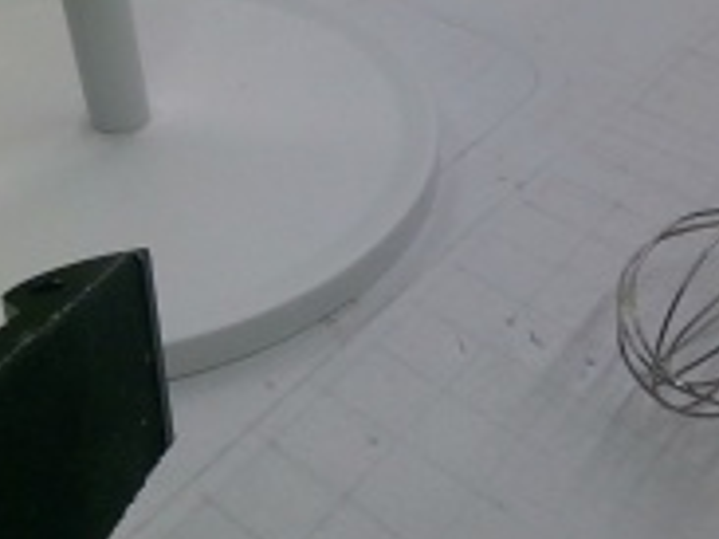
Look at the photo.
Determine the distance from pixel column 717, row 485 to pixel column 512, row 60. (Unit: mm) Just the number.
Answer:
202
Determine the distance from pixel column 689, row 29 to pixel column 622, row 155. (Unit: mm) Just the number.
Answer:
113
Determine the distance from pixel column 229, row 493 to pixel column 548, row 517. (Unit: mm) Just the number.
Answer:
73
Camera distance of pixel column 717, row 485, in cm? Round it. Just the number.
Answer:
20
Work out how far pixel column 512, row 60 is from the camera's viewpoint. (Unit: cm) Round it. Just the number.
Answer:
34
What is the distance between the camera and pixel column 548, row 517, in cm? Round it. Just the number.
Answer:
20
